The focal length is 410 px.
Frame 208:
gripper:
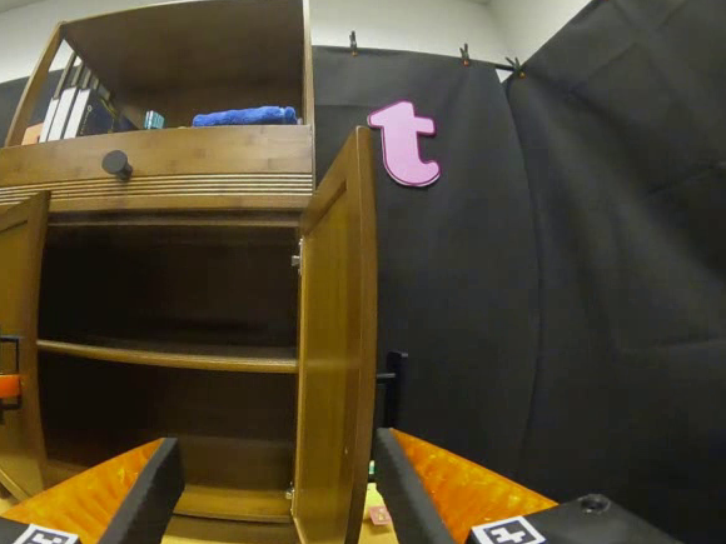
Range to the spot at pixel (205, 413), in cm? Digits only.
79.8
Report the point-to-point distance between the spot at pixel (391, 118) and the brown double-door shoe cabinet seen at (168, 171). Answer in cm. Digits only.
72.0
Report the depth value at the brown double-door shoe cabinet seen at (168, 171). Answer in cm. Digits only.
51.6
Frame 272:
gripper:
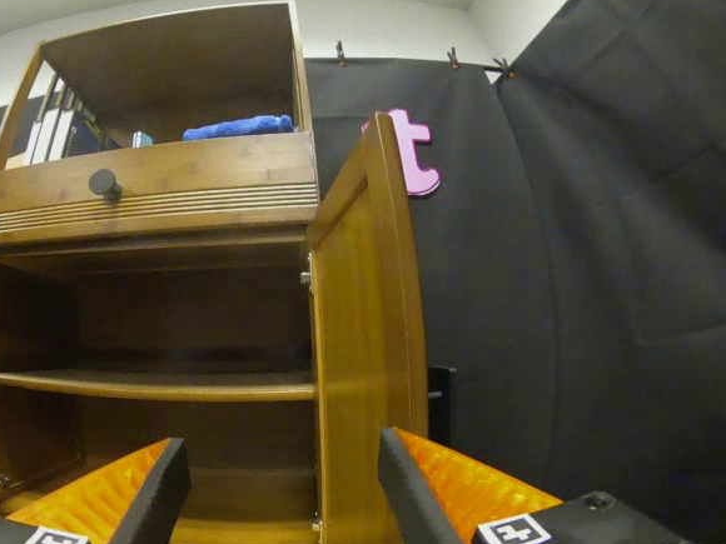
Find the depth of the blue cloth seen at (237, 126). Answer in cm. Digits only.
55.2
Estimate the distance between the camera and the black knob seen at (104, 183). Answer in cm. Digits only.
43.3
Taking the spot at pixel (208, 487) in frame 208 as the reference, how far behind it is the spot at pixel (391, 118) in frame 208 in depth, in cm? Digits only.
41.4
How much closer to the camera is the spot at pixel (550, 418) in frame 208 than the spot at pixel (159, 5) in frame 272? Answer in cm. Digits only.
68.1
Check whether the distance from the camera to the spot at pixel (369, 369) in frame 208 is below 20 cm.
No
